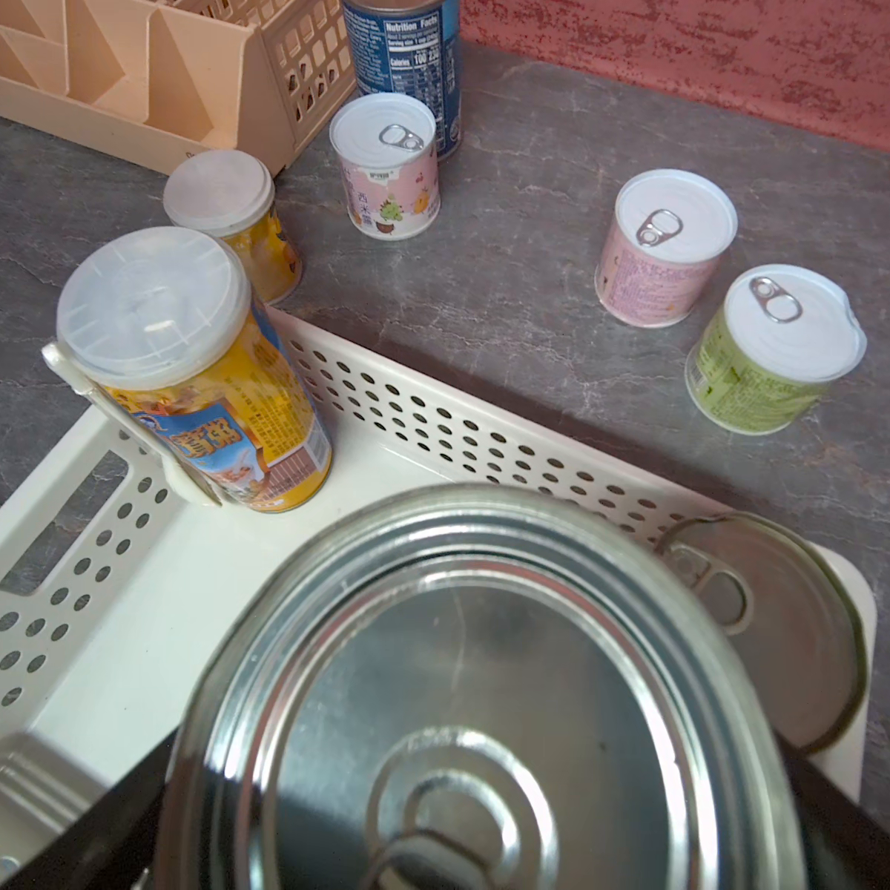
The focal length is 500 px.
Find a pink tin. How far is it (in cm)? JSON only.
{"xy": [675, 217], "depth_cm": 31.5}
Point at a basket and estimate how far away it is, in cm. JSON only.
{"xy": [156, 81], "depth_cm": 38.1}
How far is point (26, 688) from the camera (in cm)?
24.5
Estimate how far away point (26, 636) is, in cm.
23.5
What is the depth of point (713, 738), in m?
0.068
